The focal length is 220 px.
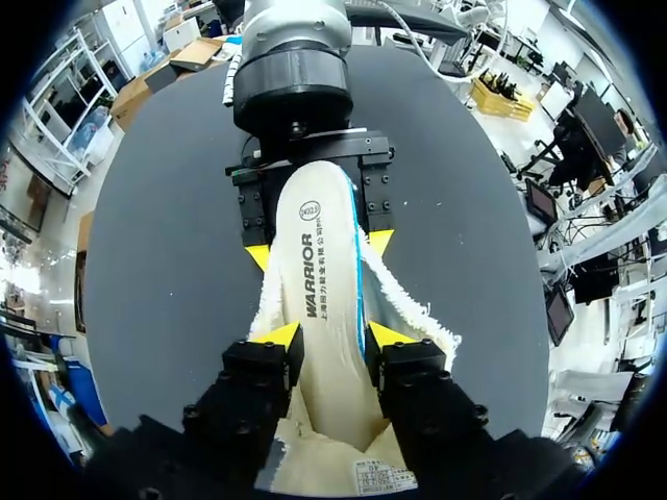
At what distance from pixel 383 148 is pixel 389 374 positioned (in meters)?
0.140

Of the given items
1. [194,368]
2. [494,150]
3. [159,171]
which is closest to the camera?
[194,368]

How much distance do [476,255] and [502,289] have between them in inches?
2.10

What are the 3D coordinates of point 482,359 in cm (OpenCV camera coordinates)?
(15.2, 12.0, 16.8)

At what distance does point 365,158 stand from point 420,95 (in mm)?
249

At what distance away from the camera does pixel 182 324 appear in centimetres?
17.1

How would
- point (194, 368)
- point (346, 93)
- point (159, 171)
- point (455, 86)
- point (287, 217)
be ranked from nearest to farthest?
point (346, 93) < point (287, 217) < point (194, 368) < point (159, 171) < point (455, 86)

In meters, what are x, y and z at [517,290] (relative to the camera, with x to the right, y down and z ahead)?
(0.215, 0.054, 0.190)

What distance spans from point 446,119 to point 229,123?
31.6 centimetres

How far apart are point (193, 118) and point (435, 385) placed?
41.7 cm

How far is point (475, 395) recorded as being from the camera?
156mm

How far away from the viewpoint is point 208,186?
21.5 centimetres

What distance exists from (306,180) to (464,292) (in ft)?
0.589

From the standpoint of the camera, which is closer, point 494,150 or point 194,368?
point 194,368

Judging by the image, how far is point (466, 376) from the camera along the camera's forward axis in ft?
0.537

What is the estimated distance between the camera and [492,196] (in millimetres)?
225

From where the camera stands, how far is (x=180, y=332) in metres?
0.168

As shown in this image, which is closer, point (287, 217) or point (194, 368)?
point (287, 217)

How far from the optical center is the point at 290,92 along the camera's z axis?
0.076m

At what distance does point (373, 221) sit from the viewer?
0.164 metres

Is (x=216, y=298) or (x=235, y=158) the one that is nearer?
(x=216, y=298)

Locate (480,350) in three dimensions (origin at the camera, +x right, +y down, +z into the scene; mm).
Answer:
(150, 110, 172)

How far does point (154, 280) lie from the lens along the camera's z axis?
0.596 ft
